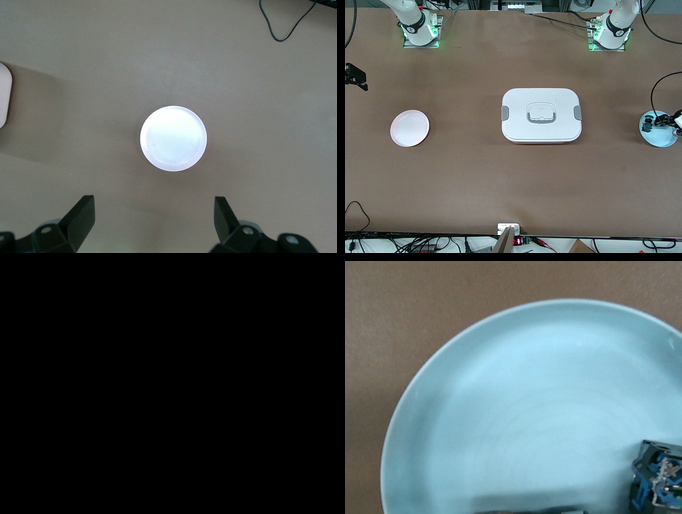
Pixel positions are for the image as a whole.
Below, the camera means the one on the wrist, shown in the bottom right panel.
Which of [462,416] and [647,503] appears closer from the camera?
[647,503]

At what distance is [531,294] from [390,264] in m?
0.070

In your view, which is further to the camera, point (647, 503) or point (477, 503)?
point (477, 503)

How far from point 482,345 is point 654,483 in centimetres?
10.5

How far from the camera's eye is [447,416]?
166 mm

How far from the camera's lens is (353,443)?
17.5 cm

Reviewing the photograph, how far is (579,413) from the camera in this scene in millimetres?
163

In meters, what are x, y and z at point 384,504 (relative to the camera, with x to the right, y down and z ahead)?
(-0.063, 0.058, 0.156)

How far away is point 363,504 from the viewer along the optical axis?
0.586 ft

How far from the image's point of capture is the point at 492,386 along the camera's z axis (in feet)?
0.537

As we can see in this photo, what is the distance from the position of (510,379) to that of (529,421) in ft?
0.080

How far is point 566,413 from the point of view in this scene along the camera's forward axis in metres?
0.164

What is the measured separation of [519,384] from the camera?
16.3 cm

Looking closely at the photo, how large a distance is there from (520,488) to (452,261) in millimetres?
122

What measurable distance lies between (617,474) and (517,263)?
0.122 metres

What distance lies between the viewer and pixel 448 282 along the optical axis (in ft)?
0.531

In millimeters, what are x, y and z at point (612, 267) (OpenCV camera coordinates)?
(49, -59, 156)

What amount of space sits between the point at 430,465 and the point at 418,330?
0.071m

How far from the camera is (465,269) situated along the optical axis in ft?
0.526

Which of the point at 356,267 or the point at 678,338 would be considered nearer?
the point at 678,338

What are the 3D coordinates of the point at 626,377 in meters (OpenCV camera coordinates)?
(0.058, -0.005, 0.159)
